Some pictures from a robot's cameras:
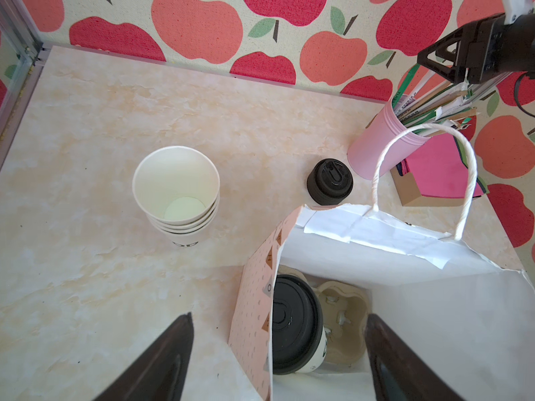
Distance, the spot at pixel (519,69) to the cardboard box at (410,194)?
30.1 cm
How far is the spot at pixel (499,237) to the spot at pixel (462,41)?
58.1 cm
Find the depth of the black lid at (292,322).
21.2 cm
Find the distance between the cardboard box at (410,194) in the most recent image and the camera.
50.3 cm
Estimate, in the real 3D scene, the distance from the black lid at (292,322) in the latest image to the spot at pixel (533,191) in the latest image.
82.3 cm
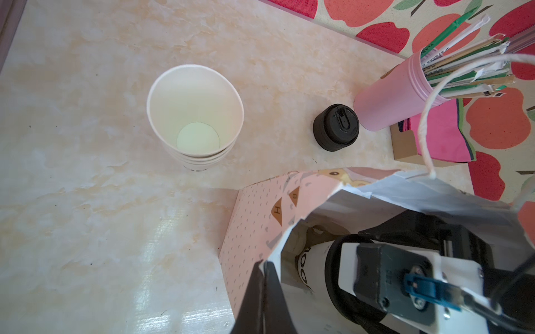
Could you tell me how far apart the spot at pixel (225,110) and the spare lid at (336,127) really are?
24.3 cm
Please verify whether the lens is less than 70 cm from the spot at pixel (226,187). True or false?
true
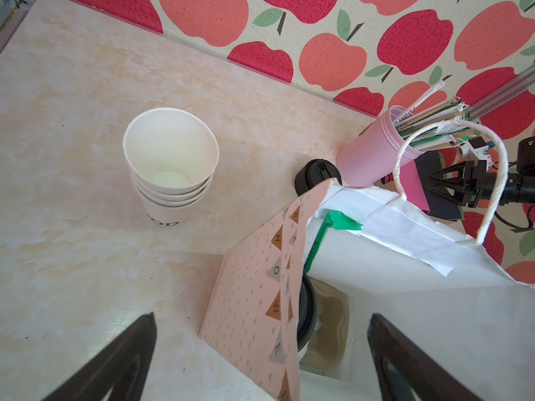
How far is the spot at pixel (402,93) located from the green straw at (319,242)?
70.3 cm
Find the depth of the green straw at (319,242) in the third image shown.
19.2 cm
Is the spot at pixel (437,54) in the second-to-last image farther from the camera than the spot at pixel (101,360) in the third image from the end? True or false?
true
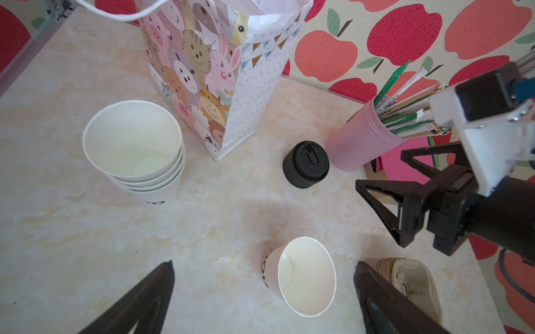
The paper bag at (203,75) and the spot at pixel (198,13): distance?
6.7 cm
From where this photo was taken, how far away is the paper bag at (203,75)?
24.5 cm
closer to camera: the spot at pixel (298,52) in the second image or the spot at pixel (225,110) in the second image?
the spot at pixel (225,110) in the second image
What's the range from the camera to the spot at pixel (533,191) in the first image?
58.6 cm
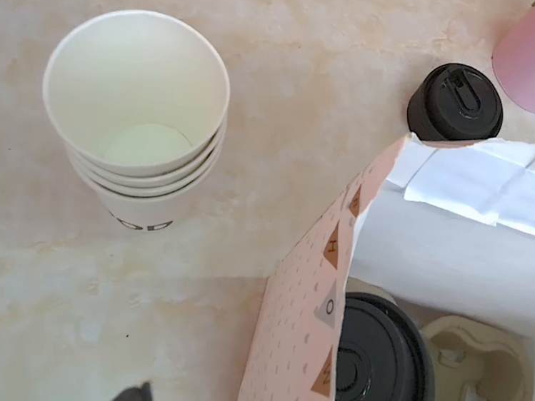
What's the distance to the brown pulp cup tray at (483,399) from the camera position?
37.4 cm
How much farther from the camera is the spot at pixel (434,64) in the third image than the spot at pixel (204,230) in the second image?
31.4 cm
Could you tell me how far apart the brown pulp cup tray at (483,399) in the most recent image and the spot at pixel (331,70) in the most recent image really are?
30.8 cm
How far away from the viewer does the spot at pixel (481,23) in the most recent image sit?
53.6 cm
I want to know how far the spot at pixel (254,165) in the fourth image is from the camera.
40.9 cm
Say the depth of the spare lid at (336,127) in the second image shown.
37.6 cm
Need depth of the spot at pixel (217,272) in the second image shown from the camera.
29.9 cm
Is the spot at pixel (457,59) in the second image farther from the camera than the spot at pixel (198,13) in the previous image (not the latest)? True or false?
true
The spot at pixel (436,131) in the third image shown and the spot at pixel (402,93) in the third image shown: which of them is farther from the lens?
the spot at pixel (402,93) in the third image shown
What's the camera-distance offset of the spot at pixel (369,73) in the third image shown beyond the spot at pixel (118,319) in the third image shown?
34.5 cm
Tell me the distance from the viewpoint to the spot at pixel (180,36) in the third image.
50.7 cm
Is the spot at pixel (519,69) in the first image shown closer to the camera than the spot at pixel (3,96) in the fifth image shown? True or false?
true
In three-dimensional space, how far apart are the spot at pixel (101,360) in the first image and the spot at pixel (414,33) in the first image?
86.1 cm
